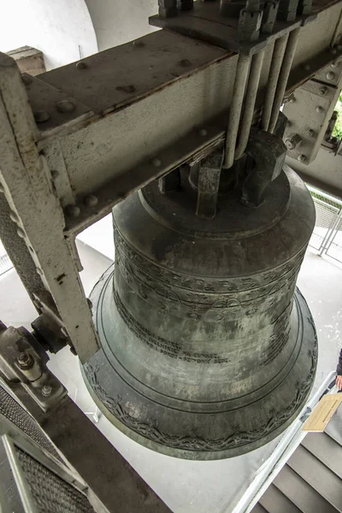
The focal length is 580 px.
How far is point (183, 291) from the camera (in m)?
3.406
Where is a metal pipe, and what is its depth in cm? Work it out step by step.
Location: (236, 109)
Opposite edges: (227, 168), (244, 56)
Size in pixels = √((244 − 227)² + (168 − 56)²) = 113 px
Physical size ≈ 58.9 cm
Depth = focal length × physical size / size in pixels = 580 × 58.9 / 113 = 302.3 cm
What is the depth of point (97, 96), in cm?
254.4
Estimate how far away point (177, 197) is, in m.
3.637
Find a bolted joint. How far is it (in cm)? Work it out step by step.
Location: (250, 25)
Opposite edges: (247, 40), (251, 10)
Size in pixels = √((251 − 247)² + (40 − 10)²) = 30 px
Physical size ≈ 14.3 cm
Depth = focal length × physical size / size in pixels = 580 × 14.3 / 30 = 276.5 cm
